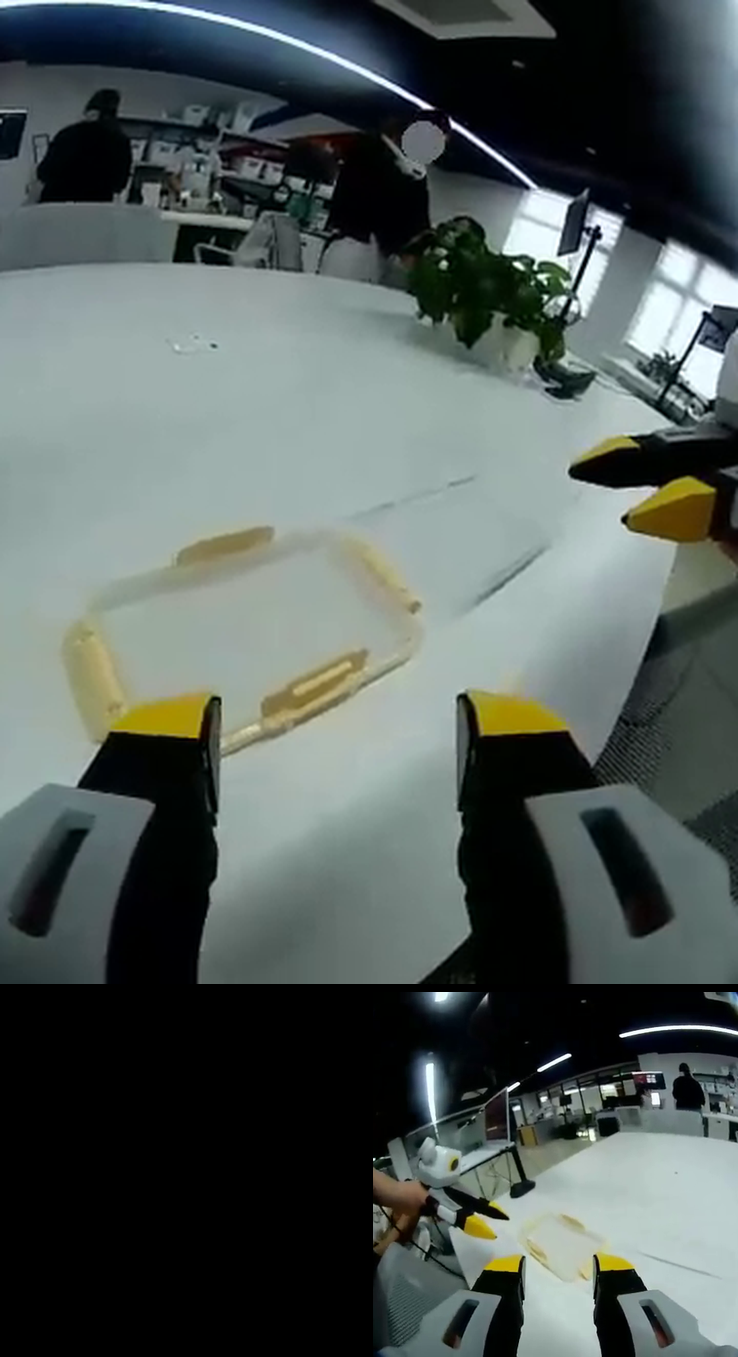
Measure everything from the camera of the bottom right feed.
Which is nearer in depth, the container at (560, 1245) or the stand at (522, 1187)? the container
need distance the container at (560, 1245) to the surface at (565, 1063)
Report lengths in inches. 231.8 in
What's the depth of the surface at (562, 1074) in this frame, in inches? 188.8 in
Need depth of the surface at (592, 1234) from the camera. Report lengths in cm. 30.2 cm
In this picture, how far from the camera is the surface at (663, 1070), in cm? 317.7 cm
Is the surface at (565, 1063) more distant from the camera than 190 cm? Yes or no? yes
